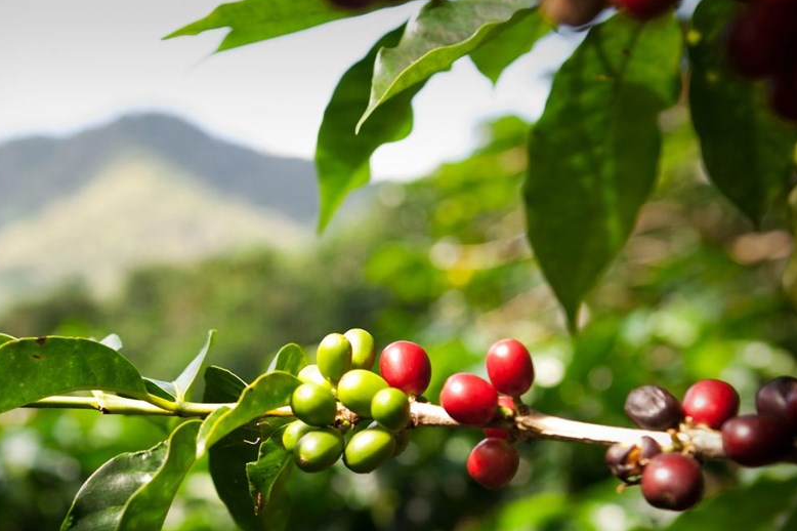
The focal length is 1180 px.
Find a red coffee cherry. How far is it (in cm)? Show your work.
Position in the image: (756, 440)
Endpoints: (722, 439), (792, 440)
Apparent span = sqrt((792 - 722)**2 + (440 - 439)**2) = 70 px
True span ~ 1.6 cm
Distance = focal length * true span / apparent span = 1180 * 1.6 / 70 = 27.0 cm
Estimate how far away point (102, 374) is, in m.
0.311
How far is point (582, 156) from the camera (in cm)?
39.6
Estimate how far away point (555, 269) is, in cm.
41.4
